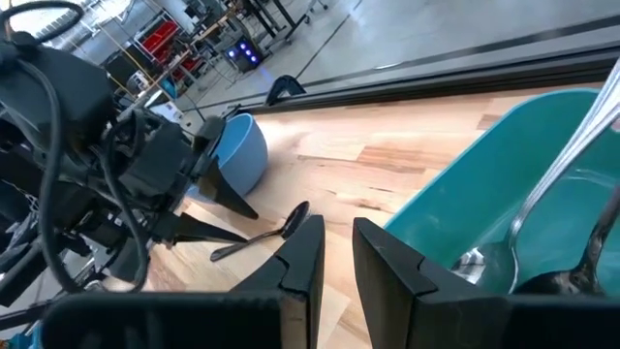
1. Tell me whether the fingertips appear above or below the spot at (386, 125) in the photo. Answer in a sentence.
In the photo, the fingertips are below the spot at (386, 125).
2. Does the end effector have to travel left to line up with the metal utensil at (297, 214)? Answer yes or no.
Yes
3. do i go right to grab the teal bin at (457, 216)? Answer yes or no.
Yes
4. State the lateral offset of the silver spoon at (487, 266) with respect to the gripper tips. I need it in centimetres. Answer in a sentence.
The lateral offset of the silver spoon at (487, 266) from the gripper fingertips is 8.7 cm right.
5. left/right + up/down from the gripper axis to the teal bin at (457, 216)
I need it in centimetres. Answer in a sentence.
Aligning the claw with the teal bin at (457, 216) in the gripper's frame takes 8.1 cm right and 3.7 cm down.
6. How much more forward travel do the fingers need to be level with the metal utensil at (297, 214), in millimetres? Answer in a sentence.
Ignoring sideways offset, the metal utensil at (297, 214) is ahead of the fingertips along the tool axis by 215 mm.
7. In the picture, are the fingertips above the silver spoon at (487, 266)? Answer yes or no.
Yes.
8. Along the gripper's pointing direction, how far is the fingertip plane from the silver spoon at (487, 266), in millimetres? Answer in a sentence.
Ignoring sideways offset, the silver spoon at (487, 266) is ahead of the fingertips along the tool axis by 48 mm.
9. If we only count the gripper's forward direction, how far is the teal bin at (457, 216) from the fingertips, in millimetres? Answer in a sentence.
The teal bin at (457, 216) lies ahead of the gripper tips, along the gripper axis, by 78 mm.
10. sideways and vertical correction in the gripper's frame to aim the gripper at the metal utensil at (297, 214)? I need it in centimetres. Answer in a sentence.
Aligning the claw with the metal utensil at (297, 214) in gripper coordinates takes 2.4 cm left and 10.7 cm down.
